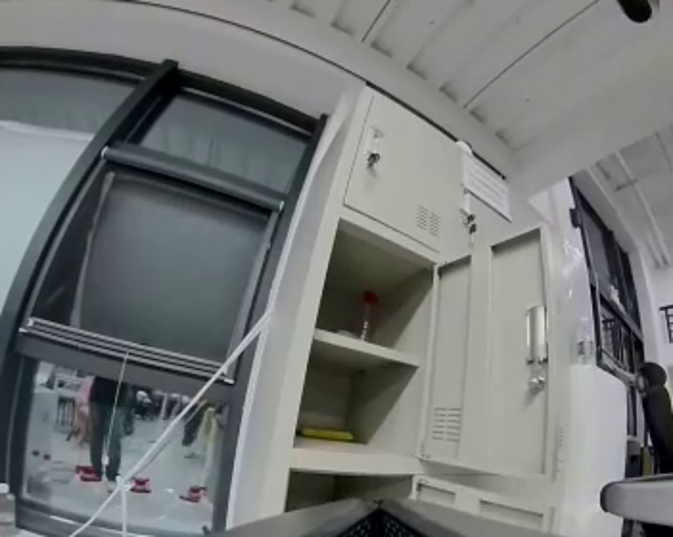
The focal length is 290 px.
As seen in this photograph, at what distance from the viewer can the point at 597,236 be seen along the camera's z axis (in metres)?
3.59

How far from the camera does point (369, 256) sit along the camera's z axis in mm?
688

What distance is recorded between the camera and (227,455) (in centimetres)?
88.2

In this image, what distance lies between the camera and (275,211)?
1377 millimetres

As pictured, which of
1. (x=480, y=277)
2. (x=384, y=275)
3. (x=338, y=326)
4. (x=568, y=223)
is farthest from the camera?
(x=568, y=223)

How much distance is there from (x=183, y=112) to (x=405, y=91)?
49.55 inches

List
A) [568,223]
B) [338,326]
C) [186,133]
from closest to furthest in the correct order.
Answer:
[338,326] < [186,133] < [568,223]

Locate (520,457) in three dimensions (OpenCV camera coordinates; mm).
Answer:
(260, 255, 297)

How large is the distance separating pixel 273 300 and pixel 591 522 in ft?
4.57

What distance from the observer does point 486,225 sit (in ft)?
2.58

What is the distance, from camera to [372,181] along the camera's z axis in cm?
65.4

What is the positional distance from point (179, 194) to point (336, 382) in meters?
1.12

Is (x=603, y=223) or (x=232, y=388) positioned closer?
(x=232, y=388)

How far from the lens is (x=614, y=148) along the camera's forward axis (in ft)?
4.27

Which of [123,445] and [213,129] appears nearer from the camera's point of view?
[123,445]

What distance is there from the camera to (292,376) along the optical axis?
16.71 inches

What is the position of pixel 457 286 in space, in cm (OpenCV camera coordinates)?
(24.8, 3.0, 57.2)

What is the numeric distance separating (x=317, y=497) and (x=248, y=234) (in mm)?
1123

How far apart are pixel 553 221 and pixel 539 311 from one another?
232.3 cm

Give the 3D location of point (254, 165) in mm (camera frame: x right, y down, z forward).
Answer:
(-449, -569, 1623)

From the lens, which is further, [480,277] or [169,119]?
[169,119]

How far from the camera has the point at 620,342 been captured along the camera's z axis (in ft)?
9.16

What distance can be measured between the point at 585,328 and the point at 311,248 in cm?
110.2
